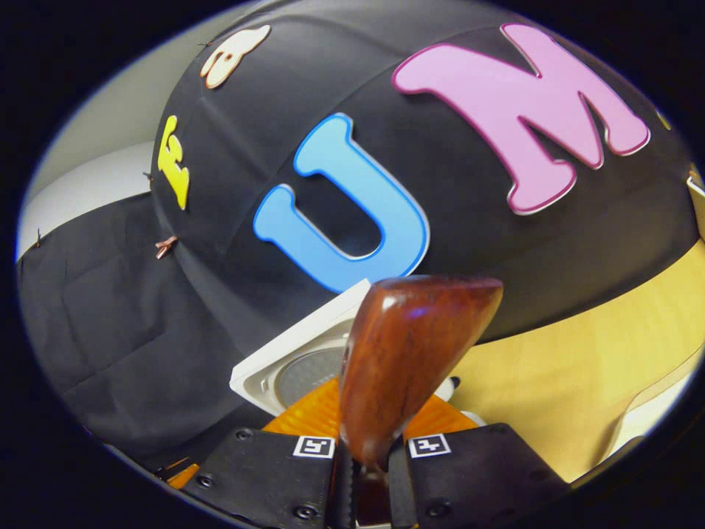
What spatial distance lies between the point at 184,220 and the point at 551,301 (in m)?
0.926

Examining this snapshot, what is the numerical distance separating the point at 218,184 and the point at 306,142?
25.4 cm

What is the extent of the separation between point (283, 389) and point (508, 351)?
1.660ft

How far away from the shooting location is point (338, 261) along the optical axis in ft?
1.369

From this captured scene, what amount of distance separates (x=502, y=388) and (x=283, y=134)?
0.677 m

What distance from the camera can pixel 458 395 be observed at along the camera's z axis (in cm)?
43.1

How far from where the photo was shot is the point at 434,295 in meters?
0.057

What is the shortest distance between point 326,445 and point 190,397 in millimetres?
598

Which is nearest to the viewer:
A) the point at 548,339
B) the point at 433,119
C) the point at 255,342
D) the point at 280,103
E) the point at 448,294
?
the point at 448,294

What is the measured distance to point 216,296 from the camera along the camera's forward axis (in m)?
0.676

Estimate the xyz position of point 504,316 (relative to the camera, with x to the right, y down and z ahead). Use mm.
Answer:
(298, 114, 387)

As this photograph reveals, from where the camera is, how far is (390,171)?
292mm

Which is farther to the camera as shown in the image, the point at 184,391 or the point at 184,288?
the point at 184,288

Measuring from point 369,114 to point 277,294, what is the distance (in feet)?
1.526

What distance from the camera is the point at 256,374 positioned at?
0.734ft

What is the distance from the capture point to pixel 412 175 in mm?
286

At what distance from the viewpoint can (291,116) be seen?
28.7 centimetres

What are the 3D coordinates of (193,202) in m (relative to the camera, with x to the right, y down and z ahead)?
(-0.414, -0.185, 0.500)

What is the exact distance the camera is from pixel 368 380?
0.202 feet

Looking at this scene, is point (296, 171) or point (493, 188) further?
point (296, 171)

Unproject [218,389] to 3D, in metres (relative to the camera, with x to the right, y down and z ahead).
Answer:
(-0.402, 0.412, 0.525)

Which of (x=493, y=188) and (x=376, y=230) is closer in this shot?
(x=493, y=188)

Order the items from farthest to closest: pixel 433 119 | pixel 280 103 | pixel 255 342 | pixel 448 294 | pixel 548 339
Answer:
pixel 255 342 > pixel 548 339 > pixel 280 103 > pixel 433 119 > pixel 448 294
